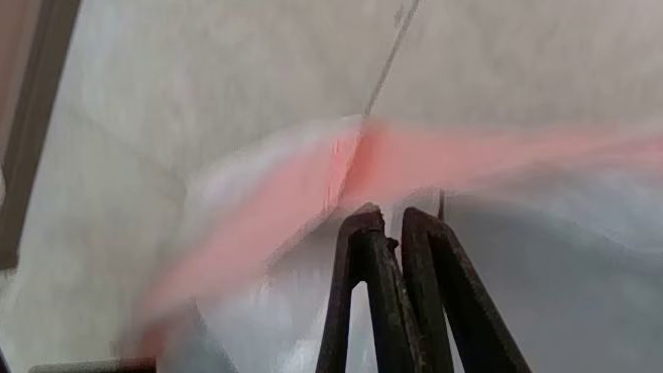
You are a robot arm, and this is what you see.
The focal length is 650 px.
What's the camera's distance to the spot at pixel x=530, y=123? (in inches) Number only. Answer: 16.4
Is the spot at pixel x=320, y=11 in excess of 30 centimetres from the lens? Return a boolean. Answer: True
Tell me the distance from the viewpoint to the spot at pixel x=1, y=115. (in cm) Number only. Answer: 62.3
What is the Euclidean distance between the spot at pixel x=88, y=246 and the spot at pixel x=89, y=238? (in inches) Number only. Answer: 0.3
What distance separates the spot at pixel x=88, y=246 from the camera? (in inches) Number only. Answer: 24.5
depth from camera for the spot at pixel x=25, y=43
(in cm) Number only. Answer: 60.4
